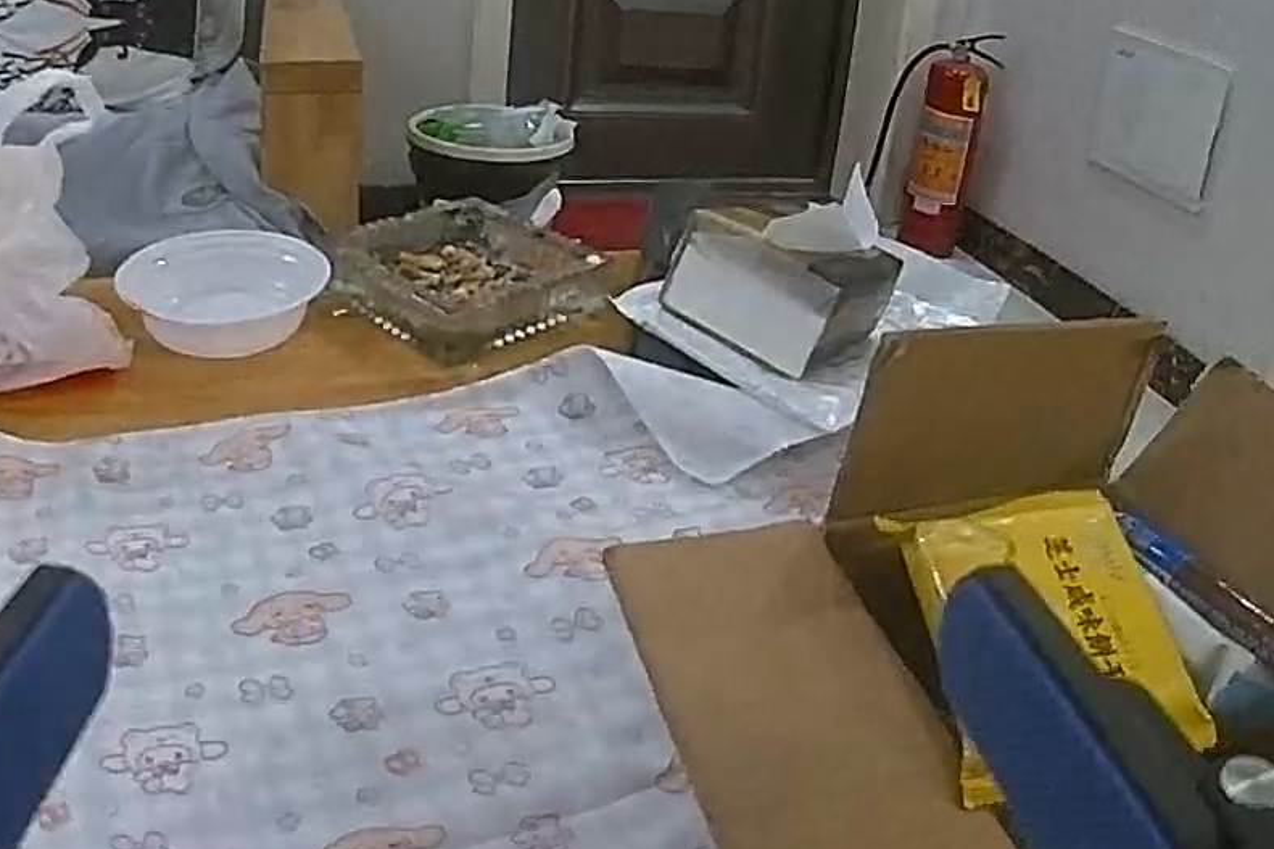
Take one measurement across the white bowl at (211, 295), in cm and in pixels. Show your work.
Actual size ≈ 12.8 cm
Edges: (119, 294), (318, 294)
Apparent size = 318 − 119 = 199 px
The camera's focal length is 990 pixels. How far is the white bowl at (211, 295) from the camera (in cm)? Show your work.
Distance = focal length × actual size ÷ apparent size = 990 × 12.8 ÷ 199 = 63.7 cm
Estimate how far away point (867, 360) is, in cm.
58.2
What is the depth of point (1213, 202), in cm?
144.3
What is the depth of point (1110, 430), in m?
0.310
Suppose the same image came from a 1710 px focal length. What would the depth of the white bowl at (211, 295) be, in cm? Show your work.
Distance = focal length × actual size ÷ apparent size = 1710 × 12.8 ÷ 199 = 110.0 cm
